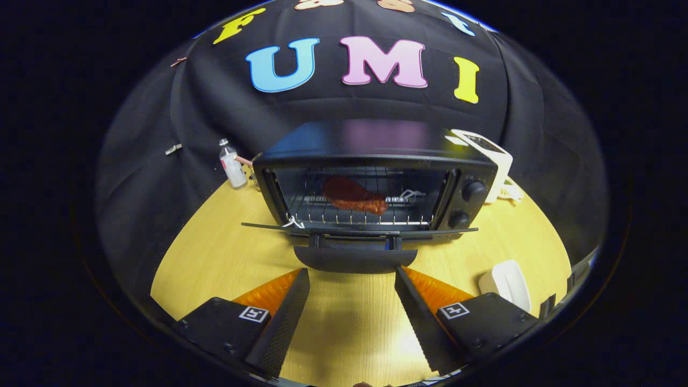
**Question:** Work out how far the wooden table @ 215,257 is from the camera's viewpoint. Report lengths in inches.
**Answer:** approximately 10.3 in

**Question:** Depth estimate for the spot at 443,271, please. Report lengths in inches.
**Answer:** approximately 9.0 in

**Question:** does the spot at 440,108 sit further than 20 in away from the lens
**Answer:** yes

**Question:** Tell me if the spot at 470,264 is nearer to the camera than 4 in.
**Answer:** no

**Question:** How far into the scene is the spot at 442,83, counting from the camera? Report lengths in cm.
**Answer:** approximately 52.5 cm

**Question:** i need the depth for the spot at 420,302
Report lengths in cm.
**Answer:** approximately 8.6 cm

